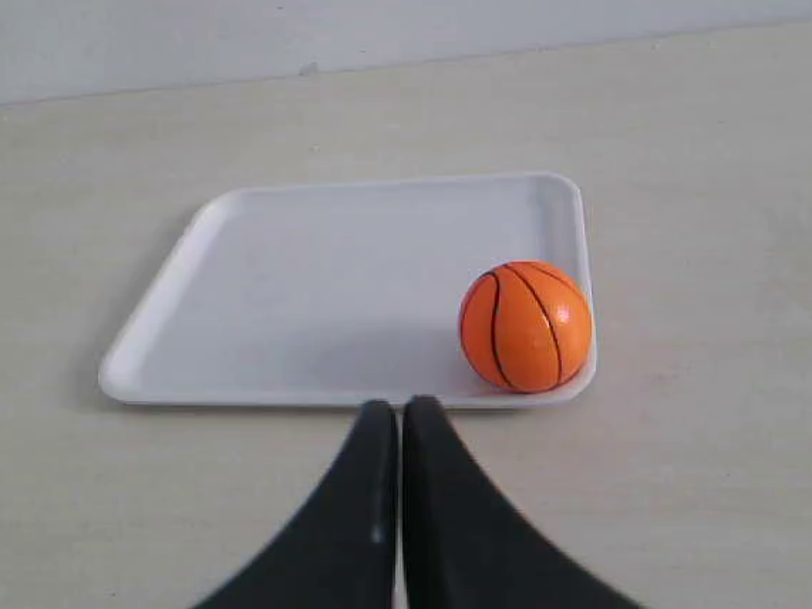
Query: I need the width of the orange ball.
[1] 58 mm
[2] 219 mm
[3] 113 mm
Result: [1]
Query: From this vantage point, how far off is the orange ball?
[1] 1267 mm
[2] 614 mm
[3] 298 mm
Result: [3]
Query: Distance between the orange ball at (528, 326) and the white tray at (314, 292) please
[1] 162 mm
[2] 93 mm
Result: [1]
